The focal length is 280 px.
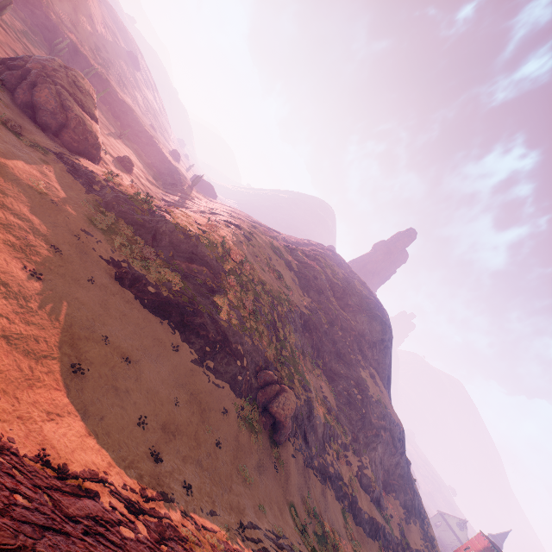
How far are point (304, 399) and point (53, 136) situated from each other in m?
32.7

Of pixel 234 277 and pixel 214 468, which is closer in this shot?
pixel 214 468

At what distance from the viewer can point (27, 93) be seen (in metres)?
22.6

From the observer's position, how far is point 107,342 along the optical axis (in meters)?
13.7

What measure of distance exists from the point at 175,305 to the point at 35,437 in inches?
501

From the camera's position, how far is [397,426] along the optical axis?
4347 centimetres

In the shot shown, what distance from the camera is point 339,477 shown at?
2831cm

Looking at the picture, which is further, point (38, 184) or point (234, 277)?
point (234, 277)

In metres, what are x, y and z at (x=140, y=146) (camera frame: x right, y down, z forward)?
(-30.85, -29.48, 62.69)

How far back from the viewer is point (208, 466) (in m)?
14.2

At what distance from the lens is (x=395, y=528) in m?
34.0

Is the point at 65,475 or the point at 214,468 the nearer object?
the point at 65,475

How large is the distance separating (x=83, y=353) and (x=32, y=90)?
80.8 ft

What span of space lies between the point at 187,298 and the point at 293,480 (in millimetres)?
16413

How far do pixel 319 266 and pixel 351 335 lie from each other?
49.3 feet

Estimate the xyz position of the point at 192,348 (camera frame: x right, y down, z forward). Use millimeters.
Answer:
(-5937, 5199, 19688)

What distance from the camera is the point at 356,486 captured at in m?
30.1

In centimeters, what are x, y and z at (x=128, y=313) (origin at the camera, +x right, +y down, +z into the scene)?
(-895, 228, 1680)

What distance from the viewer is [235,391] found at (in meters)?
21.0

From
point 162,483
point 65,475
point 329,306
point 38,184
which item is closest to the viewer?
point 65,475

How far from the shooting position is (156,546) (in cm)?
756

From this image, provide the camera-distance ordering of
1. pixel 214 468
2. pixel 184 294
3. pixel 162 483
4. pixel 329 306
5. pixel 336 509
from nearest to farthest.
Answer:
pixel 162 483 → pixel 214 468 → pixel 184 294 → pixel 336 509 → pixel 329 306

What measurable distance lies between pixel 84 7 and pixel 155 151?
35.1 metres
